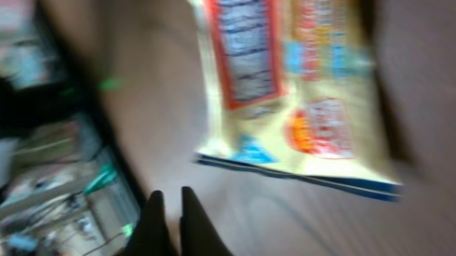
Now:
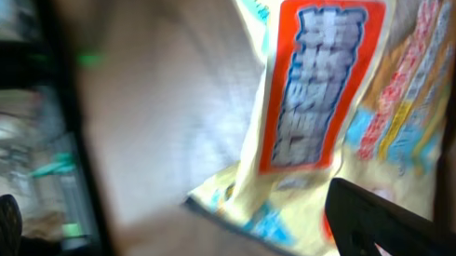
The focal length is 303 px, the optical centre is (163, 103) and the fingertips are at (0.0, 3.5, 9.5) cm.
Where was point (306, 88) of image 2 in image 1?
[240, 36]
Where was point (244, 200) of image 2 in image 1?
[227, 136]
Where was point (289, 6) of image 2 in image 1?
out of view
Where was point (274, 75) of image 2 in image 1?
[211, 34]
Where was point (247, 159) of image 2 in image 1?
[216, 102]
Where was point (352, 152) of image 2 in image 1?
[299, 76]
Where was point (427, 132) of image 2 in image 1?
[354, 47]
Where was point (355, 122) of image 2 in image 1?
[288, 52]
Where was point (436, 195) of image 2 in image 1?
[380, 97]
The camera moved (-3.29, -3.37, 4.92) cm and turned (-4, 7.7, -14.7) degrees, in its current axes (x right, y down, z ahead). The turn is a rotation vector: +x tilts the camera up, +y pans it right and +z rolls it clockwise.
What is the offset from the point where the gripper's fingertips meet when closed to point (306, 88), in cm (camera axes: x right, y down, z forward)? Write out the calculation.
Same point in image 1: (240, 36)
Lens distortion: small
Without the rotation = (240, 36) rotated by (4, -7.7, 14.7) degrees = (216, 32)
Parallax in x = 216 - 306 = -90 px
Pixels from centre = 216 - 163 = 53 px
Depth = (focal length * move right - pixels from centre * move ahead) / parallax = (303 * (-3.29) - 53 * 4.92) / (-90) = (-996.87 - 260.76) / (-90) = -1257.63 / (-90) = 14.0 cm
Right of the camera = (x - centre x) * depth / focal length = (306 - 163) * 14.0 / 303 = 6.6 cm
Down from the camera = (y - centre y) * depth / focal length = (88 - 103) * 14.0 / 303 = -0.7 cm
Offset = (right, down, depth) - fingertips = (6.6, -0.7, 14.0) - (0.0, 3.5, 9.5) = (6.6, -4.2, 4.5) cm
If I closed now, would that point be between the fingertips? no
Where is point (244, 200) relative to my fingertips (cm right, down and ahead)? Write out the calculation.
Same point in image 1: (227, 136)
Lens distortion: small
Without the rotation = (227, 136) rotated by (4, -7.7, 14.7) degrees = (178, 124)
Parallax in y = 124 - 200 = -76 px
Pixels from centre = 124 - 103 = 21 px
Depth = (focal length * move down - pixels from centre * move ahead) / parallax = (303 * (-3.37) - 21 * 4.92) / (-76) = (-1021.11 - 103.32) / (-76) = -1124.43 / (-76) = 14.8 cm
Right of the camera = (x - centre x) * depth / focal length = (244 - 163) * 14.8 / 303 = 4.0 cm
Down from the camera = (y - centre y) * depth / focal length = (200 - 103) * 14.8 / 303 = 4.7 cm
Offset = (right, down, depth) - fingertips = (4.0, 4.7, 14.8) - (0.0, 3.5, 9.5) = (4.0, 1.2, 5.3) cm
If I closed now, would that point be between the fingertips? no
